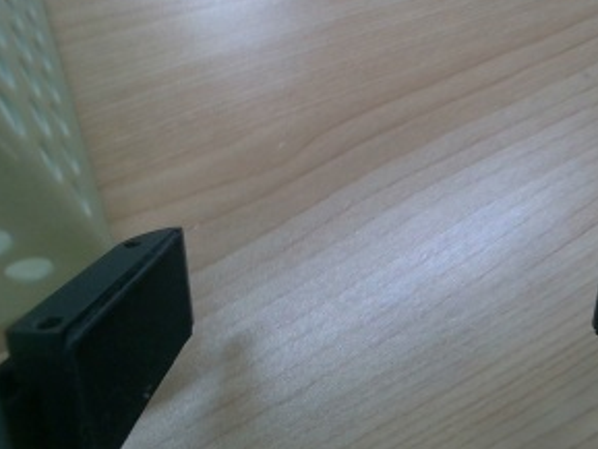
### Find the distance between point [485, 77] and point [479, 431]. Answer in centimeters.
12

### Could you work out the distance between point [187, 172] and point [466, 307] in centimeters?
10

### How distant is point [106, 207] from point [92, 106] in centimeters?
5

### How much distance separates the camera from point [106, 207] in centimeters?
15

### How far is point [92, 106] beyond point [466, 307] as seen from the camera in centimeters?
5

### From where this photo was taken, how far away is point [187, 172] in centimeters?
15

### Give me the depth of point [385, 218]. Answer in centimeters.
14

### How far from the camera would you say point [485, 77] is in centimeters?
16

